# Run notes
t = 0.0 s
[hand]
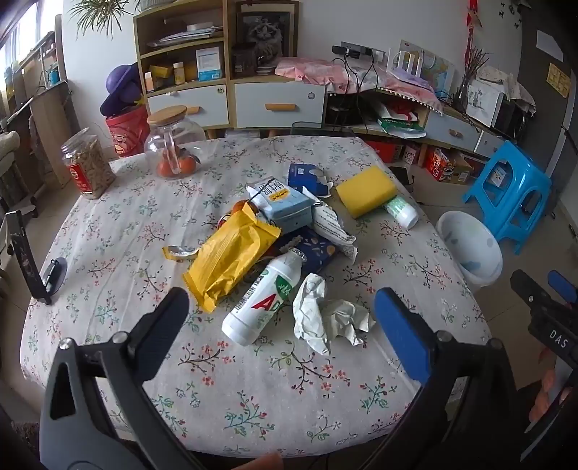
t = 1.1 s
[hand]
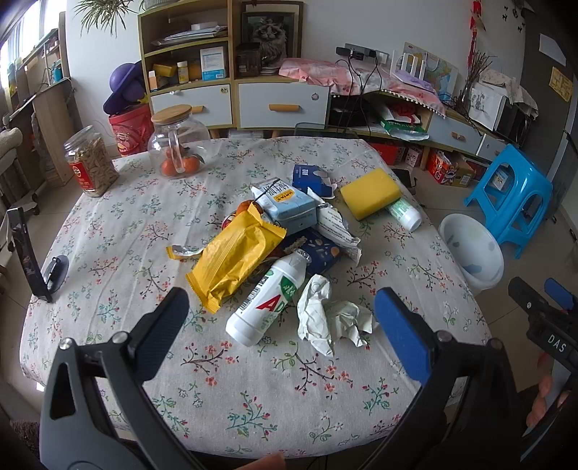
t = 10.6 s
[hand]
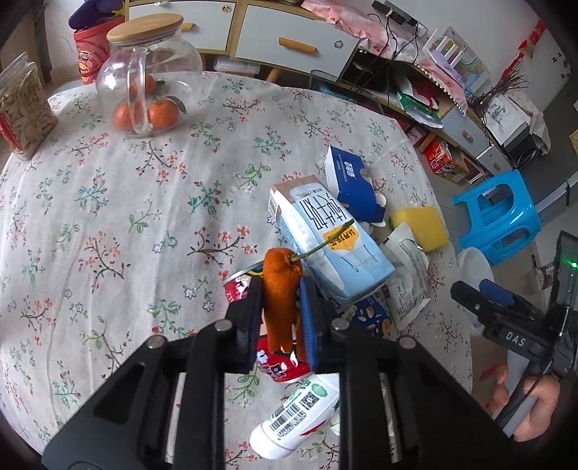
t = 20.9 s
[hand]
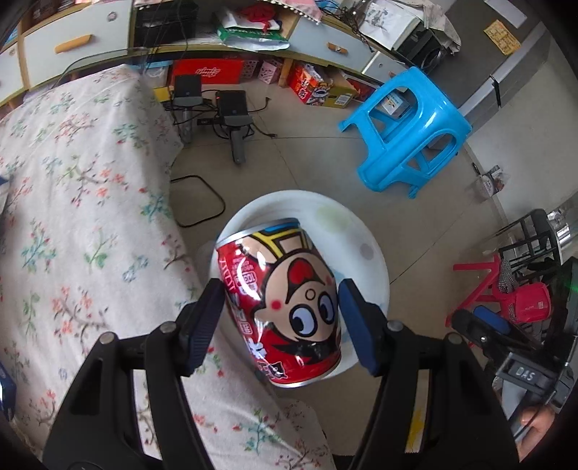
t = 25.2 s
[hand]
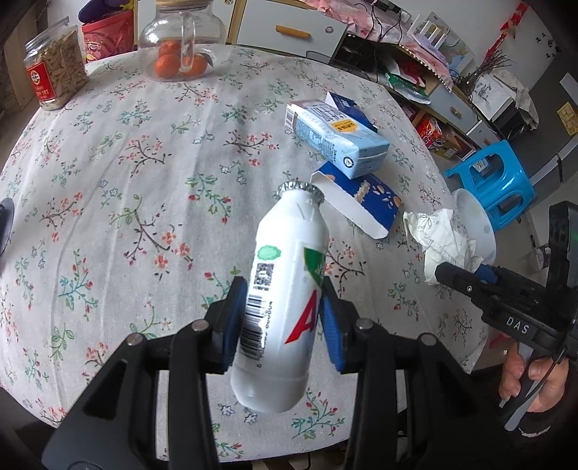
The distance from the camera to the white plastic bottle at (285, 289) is 8.7 cm.
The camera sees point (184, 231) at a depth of 16.4 cm.
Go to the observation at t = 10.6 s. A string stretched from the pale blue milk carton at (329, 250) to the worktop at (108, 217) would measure 19.8 cm.
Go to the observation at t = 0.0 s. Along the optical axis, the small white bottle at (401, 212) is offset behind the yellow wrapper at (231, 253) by 8.9 cm.
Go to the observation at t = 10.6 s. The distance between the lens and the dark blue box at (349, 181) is 22.6 cm.
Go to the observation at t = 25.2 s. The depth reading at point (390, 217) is 20.4 cm.
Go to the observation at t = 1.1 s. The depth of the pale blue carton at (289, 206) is 26.1 cm.
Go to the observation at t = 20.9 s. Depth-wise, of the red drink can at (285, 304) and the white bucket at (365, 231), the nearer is the red drink can.
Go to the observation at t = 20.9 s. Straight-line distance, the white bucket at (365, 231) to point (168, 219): 20.3 cm.
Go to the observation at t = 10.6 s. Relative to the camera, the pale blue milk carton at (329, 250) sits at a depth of 16.2 cm.
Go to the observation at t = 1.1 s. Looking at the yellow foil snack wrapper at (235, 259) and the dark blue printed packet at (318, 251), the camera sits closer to the yellow foil snack wrapper.
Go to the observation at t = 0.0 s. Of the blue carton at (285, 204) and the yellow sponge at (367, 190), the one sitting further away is the yellow sponge.
